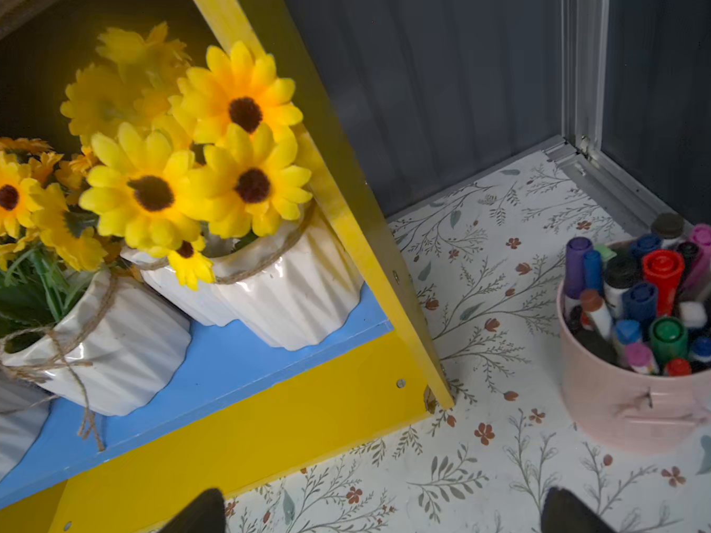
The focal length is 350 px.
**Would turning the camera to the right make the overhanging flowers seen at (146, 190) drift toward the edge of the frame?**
yes

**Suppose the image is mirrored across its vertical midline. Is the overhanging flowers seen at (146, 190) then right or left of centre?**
right

